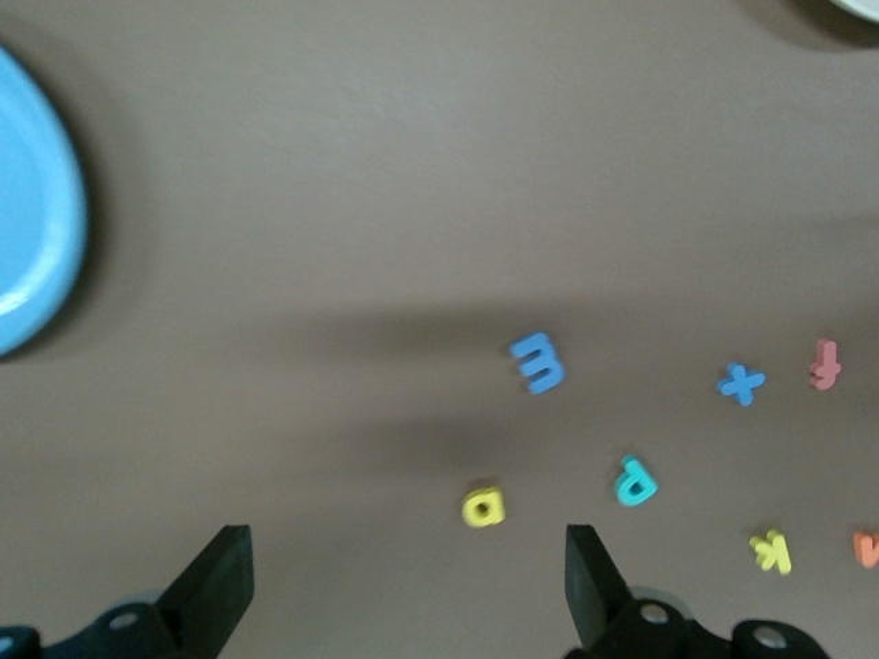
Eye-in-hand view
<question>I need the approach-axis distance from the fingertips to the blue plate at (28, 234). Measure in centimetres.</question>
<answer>About 14.1 cm.</answer>
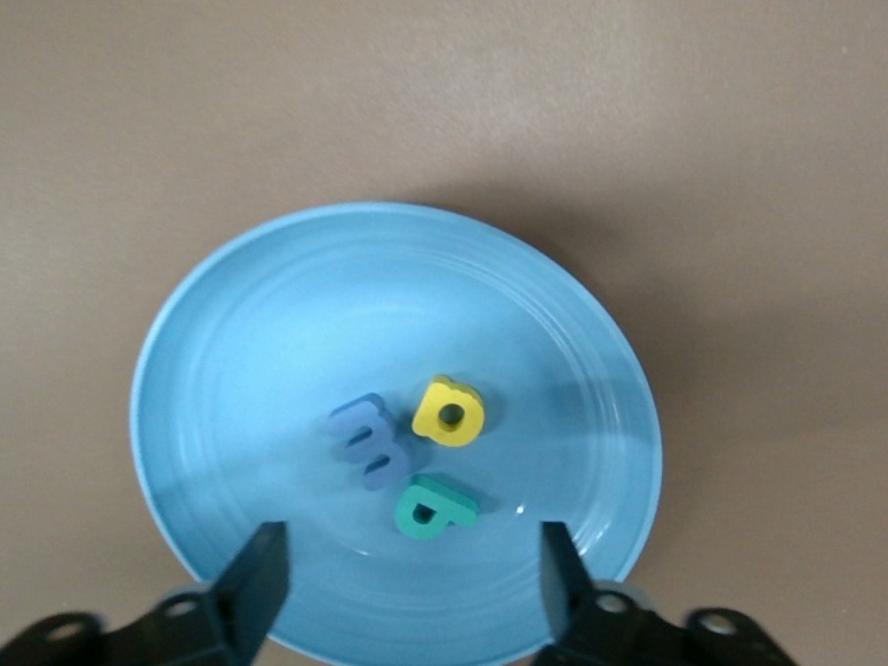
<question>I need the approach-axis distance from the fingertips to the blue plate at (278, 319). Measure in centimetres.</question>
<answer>About 4.4 cm.</answer>
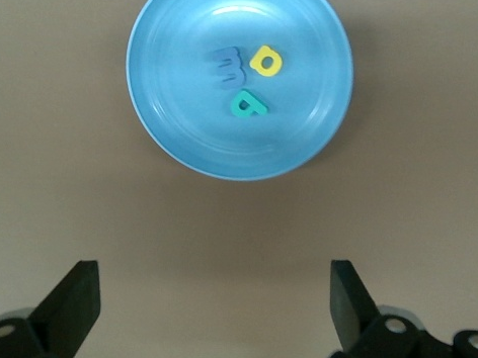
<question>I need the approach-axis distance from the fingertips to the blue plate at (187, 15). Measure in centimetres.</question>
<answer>About 19.1 cm.</answer>
